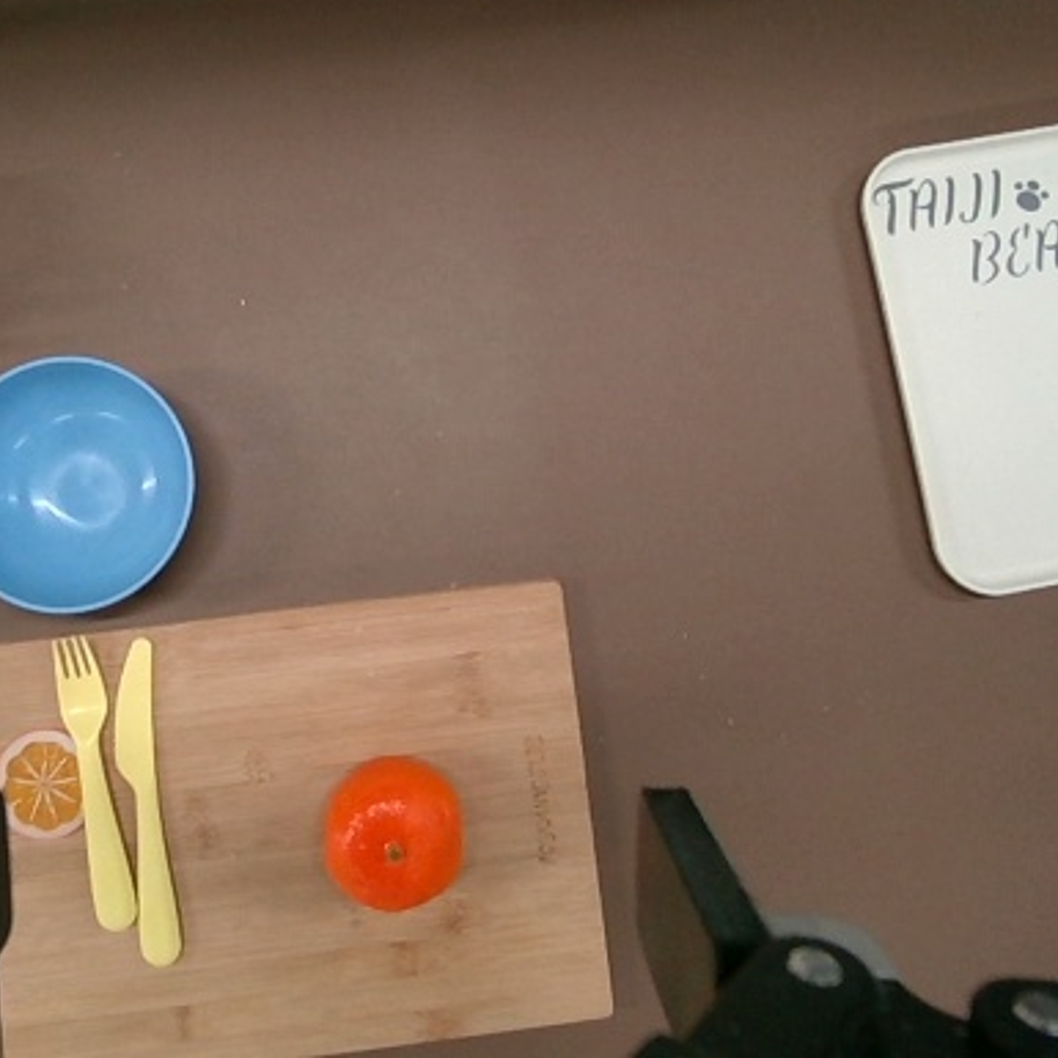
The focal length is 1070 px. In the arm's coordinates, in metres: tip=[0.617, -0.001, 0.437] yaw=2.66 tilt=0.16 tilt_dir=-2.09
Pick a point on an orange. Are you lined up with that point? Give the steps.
Orange: pixel (391, 834)
Where the gripper would land: (374, 572)
Offset right in the image ~ 0.008 m
Offset up in the image ~ -0.123 m
Image right, in the arm's axes = (cos(yaw), sin(yaw)) = (cos(2.66), sin(2.66)) = (-0.886, 0.463)
Image up, in the arm's axes = (-sin(yaw), cos(yaw)) = (-0.463, -0.886)
Move = offset right * image right + offset up * image up = 0.008 * (-0.886, 0.463) + (-0.123) * (-0.463, -0.886) = (0.050, 0.113) m
Target = tip + move = (0.617, -0.001) + (0.050, 0.113) = (0.667, 0.112) m
Distance to move = sqrt(0.050**2 + 0.113**2) = 0.124 m
Lined up (within 0.02 m)? 0.124 >= 0.02, so no
